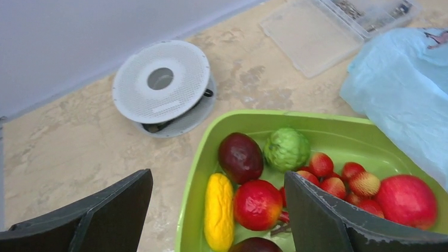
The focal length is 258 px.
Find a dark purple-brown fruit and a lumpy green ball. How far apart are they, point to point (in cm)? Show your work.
Dark purple-brown fruit: at (240, 157), depth ≈ 39.9 cm
Lumpy green ball: at (286, 149), depth ≈ 39.1 cm
Offset in the image plane ≈ 7.0 cm
Depth offset = 39.9 - 39.1 = 0.8 cm
Straight-line distance = √(offset in the image plane² + depth offset²) = √(7.0² + 0.8²) = 7.0 cm
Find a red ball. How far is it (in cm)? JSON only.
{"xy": [406, 201], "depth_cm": 33.3}
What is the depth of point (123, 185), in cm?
11.2
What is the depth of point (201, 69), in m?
0.493
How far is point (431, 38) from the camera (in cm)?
40.1
